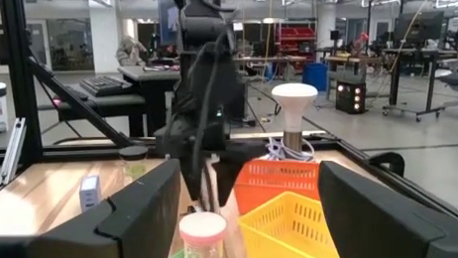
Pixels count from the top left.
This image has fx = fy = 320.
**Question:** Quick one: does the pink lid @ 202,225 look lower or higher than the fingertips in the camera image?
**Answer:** lower

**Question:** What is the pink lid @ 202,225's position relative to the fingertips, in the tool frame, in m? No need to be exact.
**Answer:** left by 0.03 m, down by 0.14 m, forward by 0.15 m

